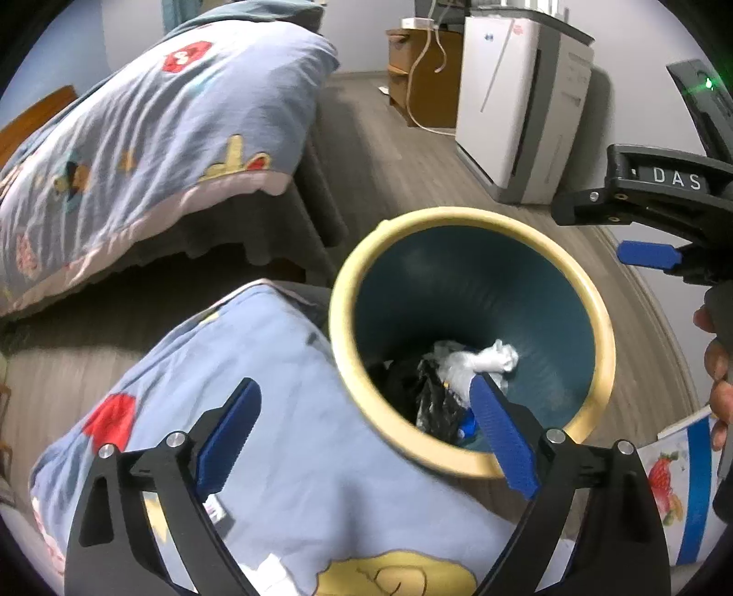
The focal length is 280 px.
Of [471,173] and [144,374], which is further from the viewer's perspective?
[471,173]

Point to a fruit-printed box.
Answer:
[678,486]

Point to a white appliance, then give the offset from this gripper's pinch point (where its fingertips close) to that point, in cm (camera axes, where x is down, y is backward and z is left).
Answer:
[518,101], offset (-53.4, -36.0, -37.6)

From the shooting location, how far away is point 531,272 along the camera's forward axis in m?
0.283

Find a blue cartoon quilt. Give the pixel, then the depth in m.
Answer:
(151, 138), 0.236 m

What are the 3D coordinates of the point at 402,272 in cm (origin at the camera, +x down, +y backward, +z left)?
(-3.3, -30.0, -3.8)

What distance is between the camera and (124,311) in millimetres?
541

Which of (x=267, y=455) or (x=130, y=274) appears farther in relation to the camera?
(x=130, y=274)

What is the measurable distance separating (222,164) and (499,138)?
734 millimetres

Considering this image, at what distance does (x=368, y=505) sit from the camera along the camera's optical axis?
15.4 cm

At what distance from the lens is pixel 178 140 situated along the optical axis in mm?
218

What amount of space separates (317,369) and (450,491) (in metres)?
0.136

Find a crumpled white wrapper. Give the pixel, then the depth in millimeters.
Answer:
(486,360), 368 millimeters

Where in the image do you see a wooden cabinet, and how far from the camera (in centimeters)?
[422,69], 86.3 centimeters

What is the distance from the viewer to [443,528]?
14.0 cm

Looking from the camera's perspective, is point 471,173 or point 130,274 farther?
point 471,173

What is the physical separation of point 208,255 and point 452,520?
72.8 cm

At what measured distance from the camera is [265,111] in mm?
203

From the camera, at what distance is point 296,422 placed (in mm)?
191

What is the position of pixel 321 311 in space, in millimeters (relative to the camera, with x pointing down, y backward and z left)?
(11, -380, 61)

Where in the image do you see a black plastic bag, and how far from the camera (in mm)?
(431,394), 321 mm

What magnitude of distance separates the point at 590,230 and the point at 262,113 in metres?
0.885

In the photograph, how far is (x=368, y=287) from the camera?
25.6cm
